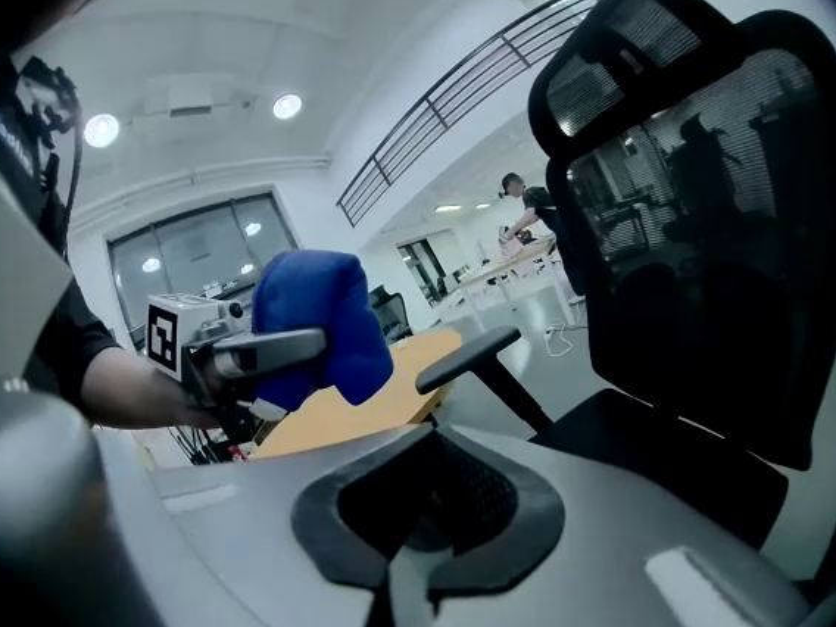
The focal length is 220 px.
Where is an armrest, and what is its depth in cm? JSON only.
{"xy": [482, 348], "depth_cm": 44.0}
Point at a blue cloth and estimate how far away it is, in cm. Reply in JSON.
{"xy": [305, 289], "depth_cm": 16.6}
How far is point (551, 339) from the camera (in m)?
1.86
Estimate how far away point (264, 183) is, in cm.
357.3
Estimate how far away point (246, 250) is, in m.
3.48
